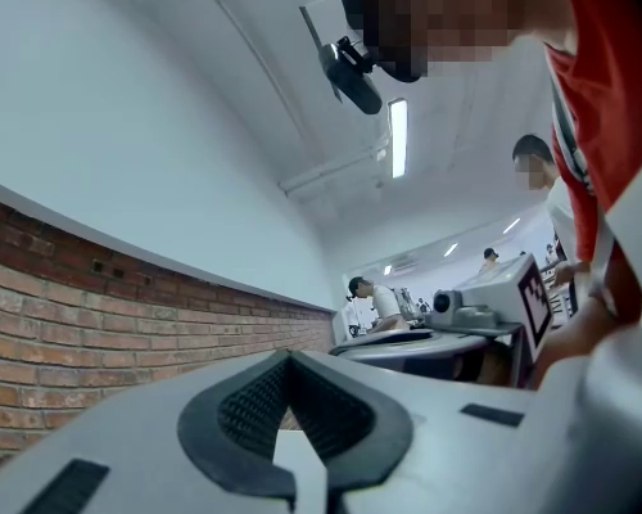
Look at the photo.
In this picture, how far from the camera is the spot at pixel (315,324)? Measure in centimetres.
I'd say 244.6 centimetres.
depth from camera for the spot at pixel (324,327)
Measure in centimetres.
Its depth is about 279.3 centimetres.
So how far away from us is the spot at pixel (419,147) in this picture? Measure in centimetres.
It's roughly 284.6 centimetres from the lens.
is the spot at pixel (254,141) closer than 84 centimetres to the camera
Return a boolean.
False
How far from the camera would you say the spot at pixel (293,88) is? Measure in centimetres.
About 165.6 centimetres.
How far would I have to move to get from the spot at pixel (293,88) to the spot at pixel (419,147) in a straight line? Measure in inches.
It's about 87.4 inches.
